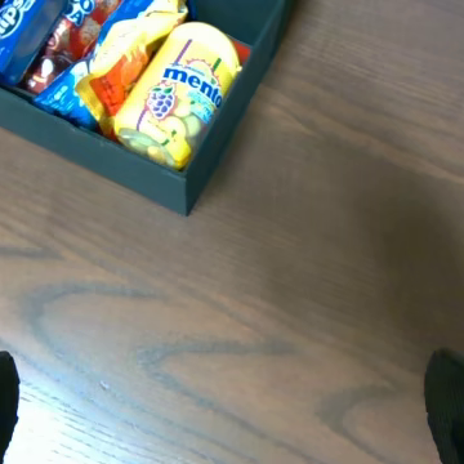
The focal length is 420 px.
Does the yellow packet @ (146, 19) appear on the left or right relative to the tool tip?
Left
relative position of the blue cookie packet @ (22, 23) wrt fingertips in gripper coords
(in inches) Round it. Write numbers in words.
Left five inches, up three inches, forward ten inches
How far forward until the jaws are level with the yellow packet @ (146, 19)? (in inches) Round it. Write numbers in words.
Nine inches
